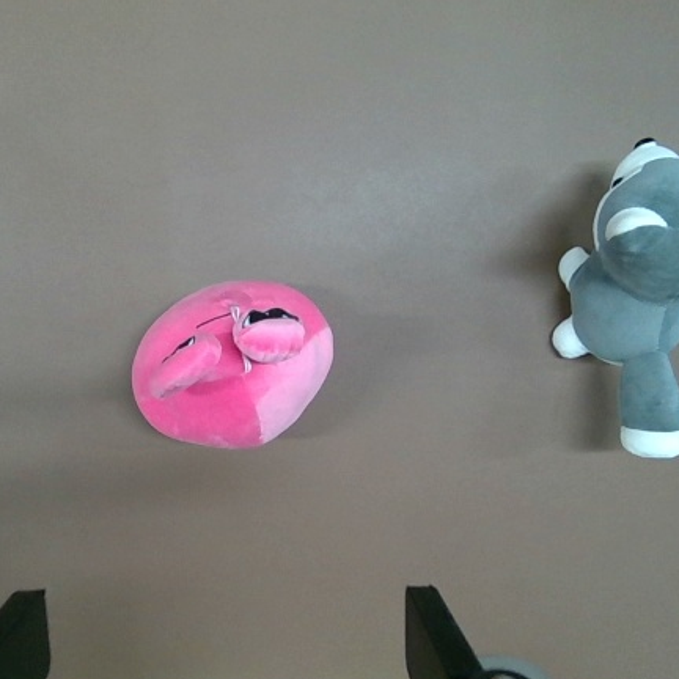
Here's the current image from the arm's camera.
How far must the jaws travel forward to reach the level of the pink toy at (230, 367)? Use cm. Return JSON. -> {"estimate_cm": 33}
